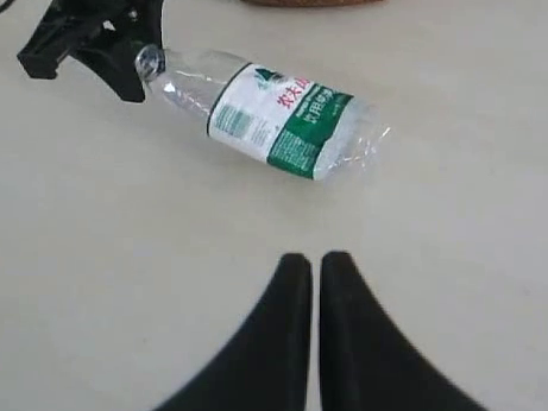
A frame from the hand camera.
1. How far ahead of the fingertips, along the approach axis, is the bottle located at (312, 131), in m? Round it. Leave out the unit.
0.29
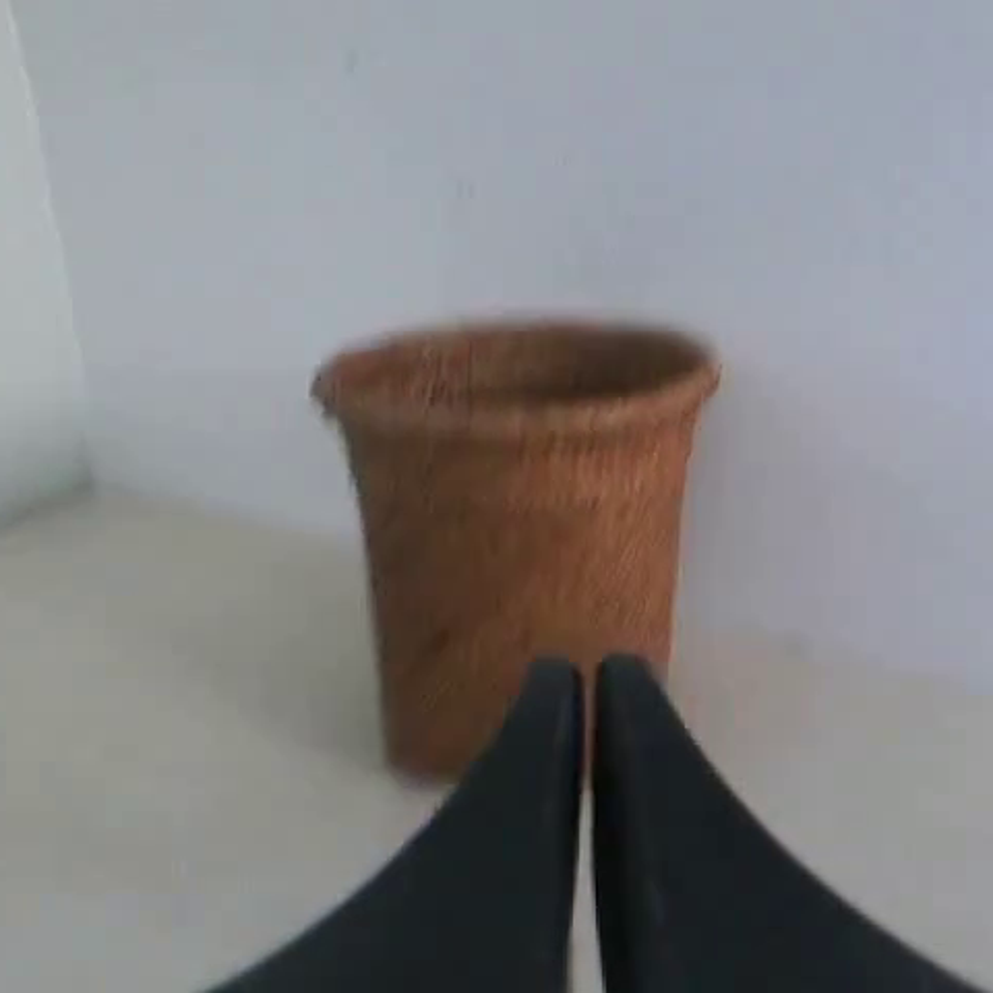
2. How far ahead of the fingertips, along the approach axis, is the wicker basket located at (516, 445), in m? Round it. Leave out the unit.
0.40
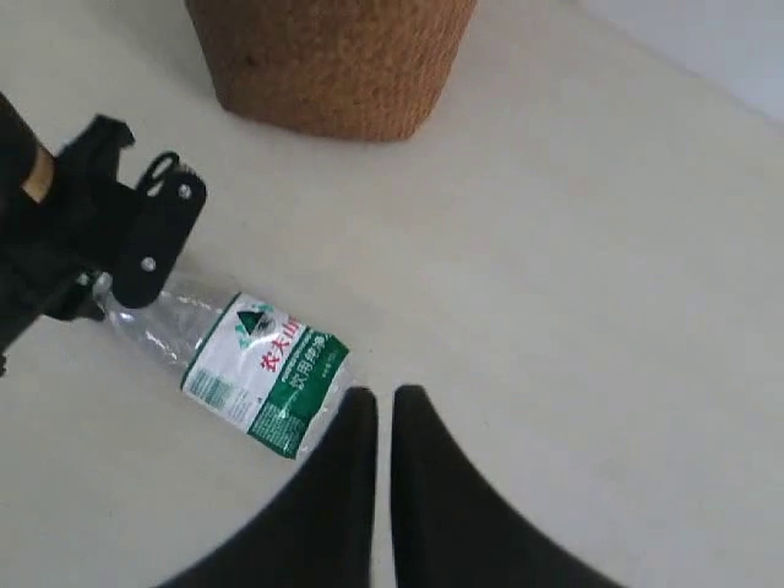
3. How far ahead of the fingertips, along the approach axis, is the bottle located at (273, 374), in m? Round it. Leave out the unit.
0.24
